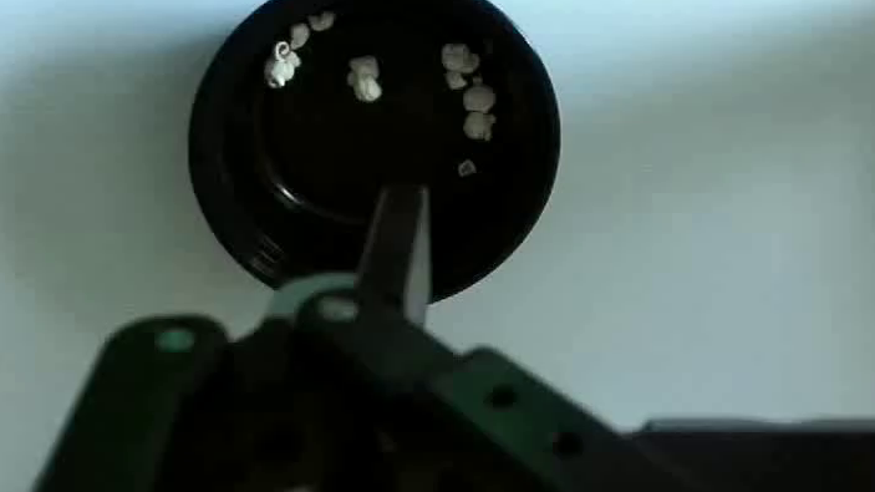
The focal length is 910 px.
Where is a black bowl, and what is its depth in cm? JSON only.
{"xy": [301, 150], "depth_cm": 48.8}
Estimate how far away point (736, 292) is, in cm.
58.1
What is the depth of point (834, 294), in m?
0.596
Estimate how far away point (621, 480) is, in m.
0.079
